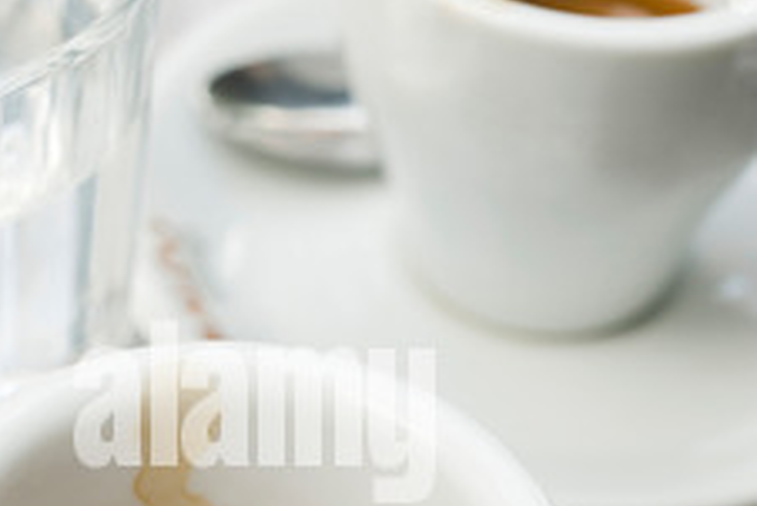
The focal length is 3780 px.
<question>Range to the metal teaspoon near column 293, row 112 (cm)?</question>
<answer>50.6</answer>
